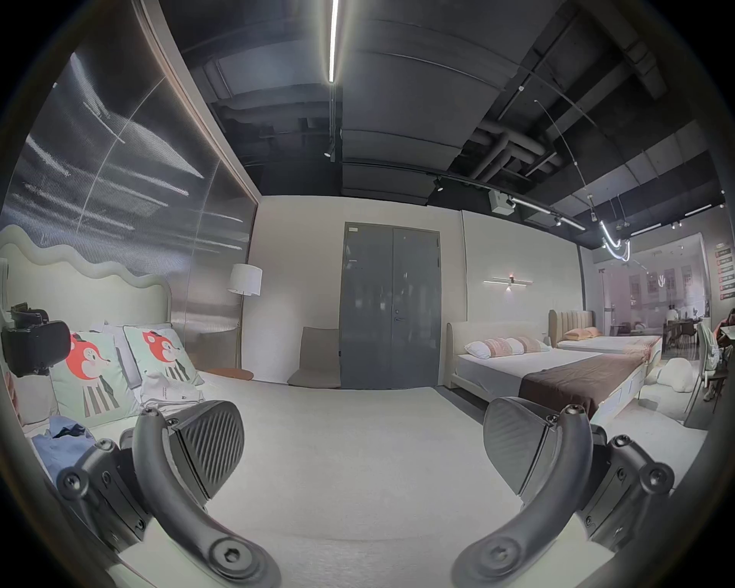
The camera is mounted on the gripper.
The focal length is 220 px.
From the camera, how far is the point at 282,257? The point at 282,257 sits about 285 centimeters away.
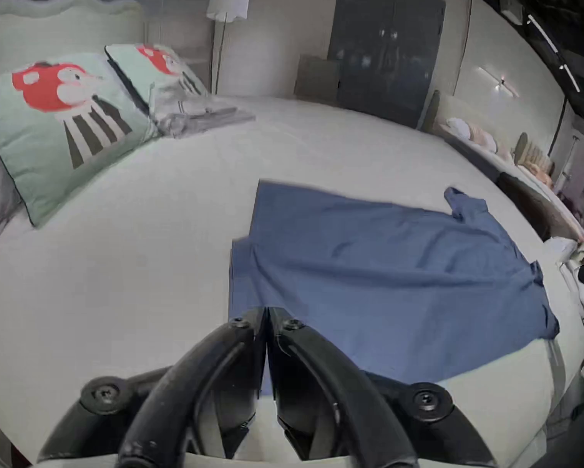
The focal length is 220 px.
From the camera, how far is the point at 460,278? The point at 460,278 sits about 28 centimeters away.
